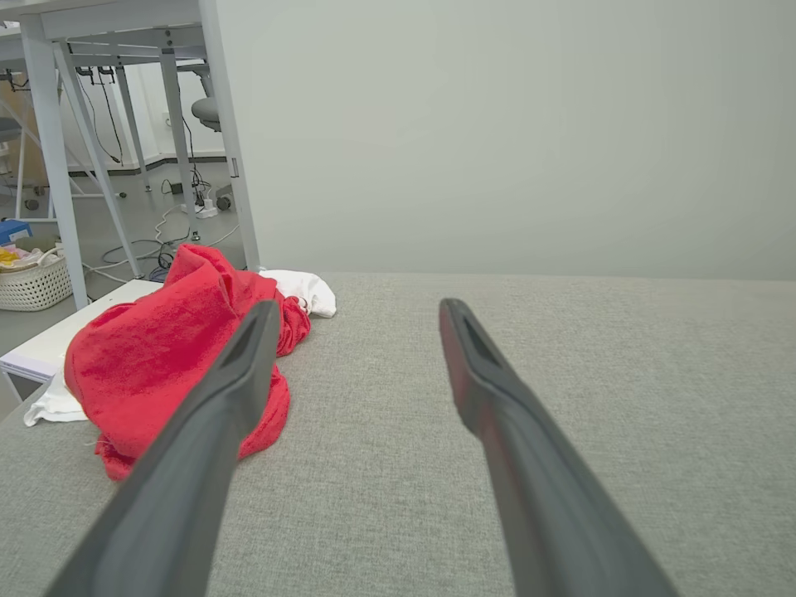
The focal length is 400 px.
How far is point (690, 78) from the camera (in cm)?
53.2
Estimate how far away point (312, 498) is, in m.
0.235
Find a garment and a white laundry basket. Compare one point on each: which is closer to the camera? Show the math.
Garment: at (159, 356), depth ≈ 24.9 cm
White laundry basket: at (23, 279), depth ≈ 116.4 cm
Comparison: 24.9 < 116.4
Closer to the camera: garment
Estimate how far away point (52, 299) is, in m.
1.234
